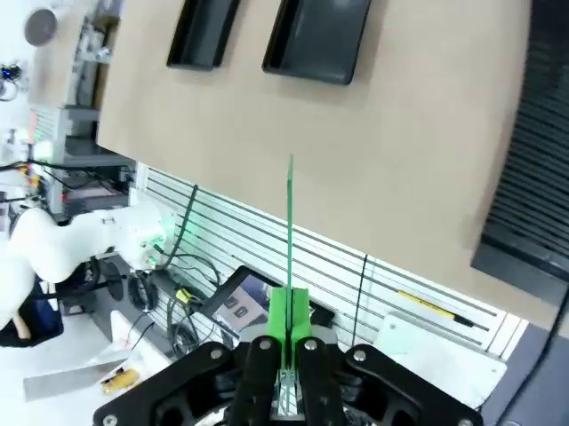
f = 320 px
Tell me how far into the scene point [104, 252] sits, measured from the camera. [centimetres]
73.6 centimetres
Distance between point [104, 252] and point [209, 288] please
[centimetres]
29.7 centimetres
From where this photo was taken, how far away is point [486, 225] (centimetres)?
30.2 centimetres
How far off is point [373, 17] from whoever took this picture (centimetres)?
35.4 centimetres
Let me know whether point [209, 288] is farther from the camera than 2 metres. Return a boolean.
false
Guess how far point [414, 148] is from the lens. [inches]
14.1 inches
